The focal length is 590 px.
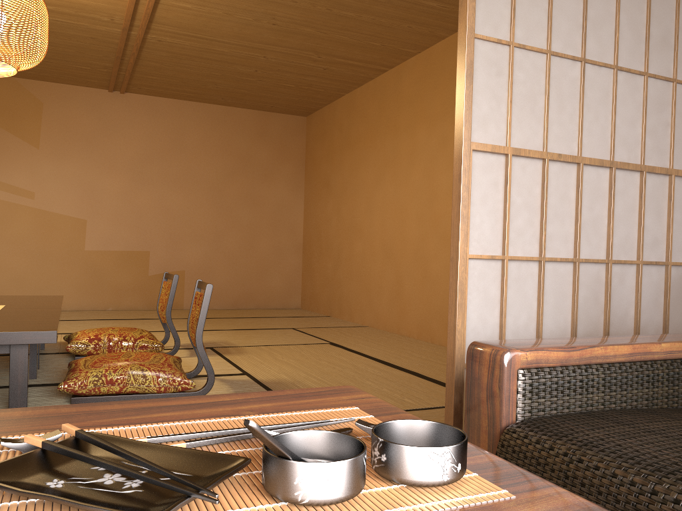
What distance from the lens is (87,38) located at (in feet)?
16.7

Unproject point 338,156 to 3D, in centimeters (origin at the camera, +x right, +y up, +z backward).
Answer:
(-3, 127, -673)

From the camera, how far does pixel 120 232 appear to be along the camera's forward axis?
22.2 ft

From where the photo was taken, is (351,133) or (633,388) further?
(351,133)

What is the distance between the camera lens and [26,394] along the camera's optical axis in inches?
96.3

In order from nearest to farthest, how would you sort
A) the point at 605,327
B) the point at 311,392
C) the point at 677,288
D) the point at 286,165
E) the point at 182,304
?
the point at 311,392 → the point at 605,327 → the point at 677,288 → the point at 182,304 → the point at 286,165

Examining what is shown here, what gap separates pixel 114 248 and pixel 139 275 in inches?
16.2

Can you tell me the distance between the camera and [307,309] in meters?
7.50

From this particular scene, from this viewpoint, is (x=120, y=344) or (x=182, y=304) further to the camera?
(x=182, y=304)

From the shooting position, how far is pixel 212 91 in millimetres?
6603

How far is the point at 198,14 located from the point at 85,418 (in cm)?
443

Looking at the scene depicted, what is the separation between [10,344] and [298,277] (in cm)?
534

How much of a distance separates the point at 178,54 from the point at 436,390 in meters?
4.00

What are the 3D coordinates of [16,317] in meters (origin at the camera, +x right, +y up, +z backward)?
(-1.54, -0.24, -2.79)

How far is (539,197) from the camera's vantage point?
112 inches

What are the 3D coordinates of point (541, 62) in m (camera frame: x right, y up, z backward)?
(1.10, 1.13, -3.26)

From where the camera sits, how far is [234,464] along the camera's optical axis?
50cm

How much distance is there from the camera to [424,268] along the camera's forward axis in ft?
16.5

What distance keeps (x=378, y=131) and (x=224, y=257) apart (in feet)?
8.58

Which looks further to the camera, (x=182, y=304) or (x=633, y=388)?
(x=182, y=304)

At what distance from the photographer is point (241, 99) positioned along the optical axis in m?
6.91

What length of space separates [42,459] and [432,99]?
4850 mm

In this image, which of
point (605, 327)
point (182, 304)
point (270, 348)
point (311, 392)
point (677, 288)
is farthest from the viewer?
point (182, 304)
